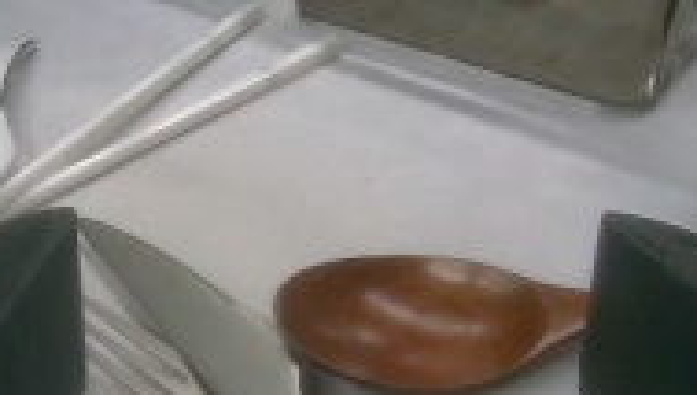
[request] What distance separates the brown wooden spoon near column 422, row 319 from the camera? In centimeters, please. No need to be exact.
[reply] It's roughly 19 cm from the lens.
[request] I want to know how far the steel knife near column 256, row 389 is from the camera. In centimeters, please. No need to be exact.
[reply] Approximately 19 cm.
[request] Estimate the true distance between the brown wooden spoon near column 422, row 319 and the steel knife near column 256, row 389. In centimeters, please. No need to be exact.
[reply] They're about 4 cm apart.
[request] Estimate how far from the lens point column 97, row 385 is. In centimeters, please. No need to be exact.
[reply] 20 cm or so.
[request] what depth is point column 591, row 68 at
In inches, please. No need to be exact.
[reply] Point column 591, row 68 sits about 10 in away.
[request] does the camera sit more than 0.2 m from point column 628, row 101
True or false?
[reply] True
